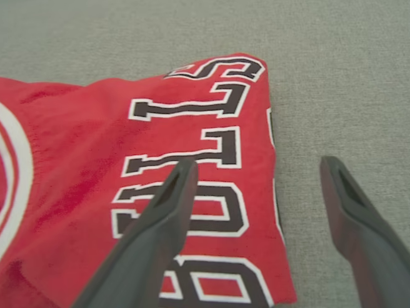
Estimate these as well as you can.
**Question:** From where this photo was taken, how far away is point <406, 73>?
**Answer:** About 21.6 centimeters

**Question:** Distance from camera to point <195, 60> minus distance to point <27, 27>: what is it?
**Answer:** About -9.3 centimeters

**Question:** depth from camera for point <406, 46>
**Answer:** About 23.5 centimeters

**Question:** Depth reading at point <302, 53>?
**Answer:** About 24.9 centimeters

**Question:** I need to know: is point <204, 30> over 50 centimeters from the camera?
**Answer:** No

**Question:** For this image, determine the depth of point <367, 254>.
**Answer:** About 7.1 centimeters

